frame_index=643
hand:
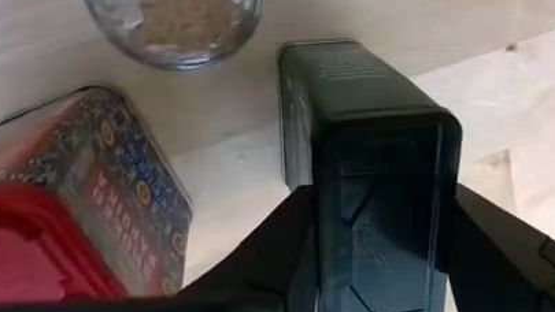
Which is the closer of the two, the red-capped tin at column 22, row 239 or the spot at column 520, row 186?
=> The red-capped tin at column 22, row 239.
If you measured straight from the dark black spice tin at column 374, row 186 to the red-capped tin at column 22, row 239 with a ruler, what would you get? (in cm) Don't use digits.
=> Six centimetres.
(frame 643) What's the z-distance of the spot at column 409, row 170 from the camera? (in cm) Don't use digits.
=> Nine centimetres.
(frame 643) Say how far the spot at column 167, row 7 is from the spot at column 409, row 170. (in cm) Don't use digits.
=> Six centimetres.
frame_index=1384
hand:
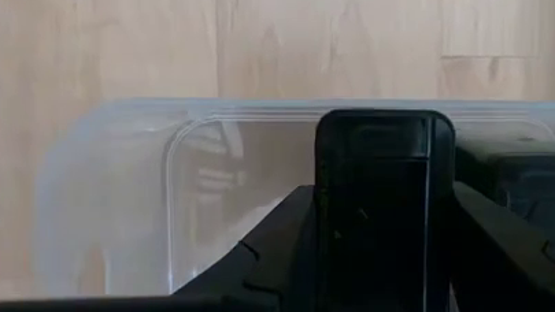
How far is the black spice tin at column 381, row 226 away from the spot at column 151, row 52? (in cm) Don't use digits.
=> Thirteen centimetres.
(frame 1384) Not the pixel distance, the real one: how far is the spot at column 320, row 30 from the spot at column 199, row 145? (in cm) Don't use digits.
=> Seven centimetres.
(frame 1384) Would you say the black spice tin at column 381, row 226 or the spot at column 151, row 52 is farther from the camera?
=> The spot at column 151, row 52.
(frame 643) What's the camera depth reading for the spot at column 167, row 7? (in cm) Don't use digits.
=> Nine centimetres.
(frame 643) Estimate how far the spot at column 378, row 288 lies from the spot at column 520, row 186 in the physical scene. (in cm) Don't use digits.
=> Thirteen centimetres.
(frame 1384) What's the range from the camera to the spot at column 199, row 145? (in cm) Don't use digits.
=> Nineteen centimetres.
